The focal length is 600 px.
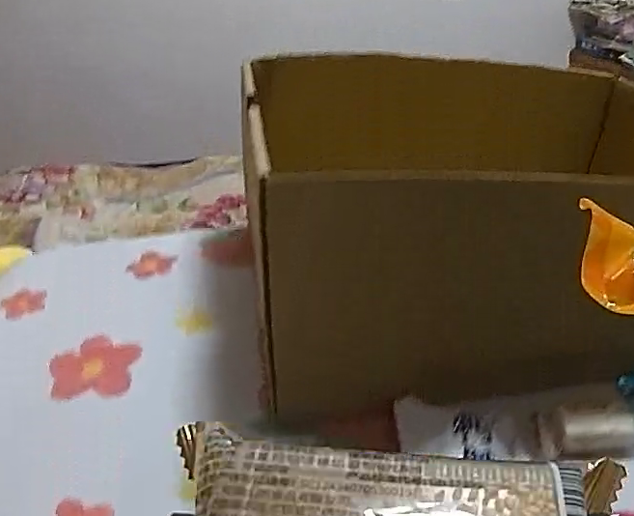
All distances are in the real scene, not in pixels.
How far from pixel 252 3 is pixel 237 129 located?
465mm

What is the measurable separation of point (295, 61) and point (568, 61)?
2.150m

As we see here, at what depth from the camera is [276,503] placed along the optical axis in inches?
4.09

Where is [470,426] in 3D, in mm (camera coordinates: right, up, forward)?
(66, -72, 242)

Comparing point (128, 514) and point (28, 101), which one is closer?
point (128, 514)

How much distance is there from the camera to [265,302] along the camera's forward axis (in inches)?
9.23

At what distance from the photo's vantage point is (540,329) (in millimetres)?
262

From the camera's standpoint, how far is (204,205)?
4.053 feet

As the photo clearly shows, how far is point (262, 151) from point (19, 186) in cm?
119.6

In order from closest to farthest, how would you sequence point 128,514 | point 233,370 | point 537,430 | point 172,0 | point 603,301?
1. point 603,301
2. point 128,514
3. point 537,430
4. point 233,370
5. point 172,0

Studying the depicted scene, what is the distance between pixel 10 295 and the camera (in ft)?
1.229

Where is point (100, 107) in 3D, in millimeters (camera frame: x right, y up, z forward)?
(-775, 556, 1990)

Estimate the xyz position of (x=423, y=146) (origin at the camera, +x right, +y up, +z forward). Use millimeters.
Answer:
(81, 89, 455)

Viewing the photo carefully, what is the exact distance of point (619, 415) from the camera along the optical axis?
9.93 inches

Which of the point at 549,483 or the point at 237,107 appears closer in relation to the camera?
the point at 549,483

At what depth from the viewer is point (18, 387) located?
11.60 inches

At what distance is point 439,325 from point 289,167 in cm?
23.0

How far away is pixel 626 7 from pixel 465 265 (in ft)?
7.018

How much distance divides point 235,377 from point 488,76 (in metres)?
0.300

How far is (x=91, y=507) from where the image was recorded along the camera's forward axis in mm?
226

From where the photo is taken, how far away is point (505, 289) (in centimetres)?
24.6

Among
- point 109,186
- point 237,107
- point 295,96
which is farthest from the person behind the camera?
point 237,107

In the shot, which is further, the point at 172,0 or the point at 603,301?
the point at 172,0
